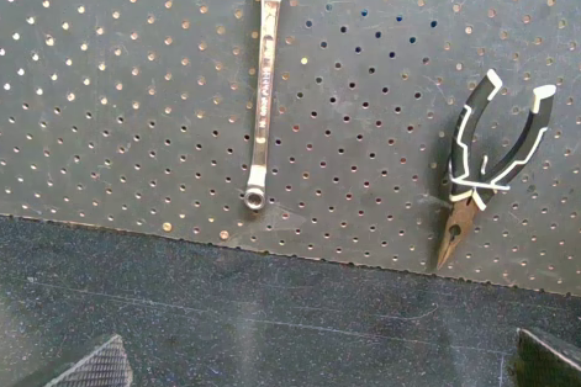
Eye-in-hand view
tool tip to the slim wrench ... 257 millimeters
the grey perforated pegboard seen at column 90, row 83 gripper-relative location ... 193 millimeters to the left, 23 millimeters up, 247 millimeters forward
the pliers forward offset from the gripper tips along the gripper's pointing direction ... 214 millimeters
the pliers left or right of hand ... right
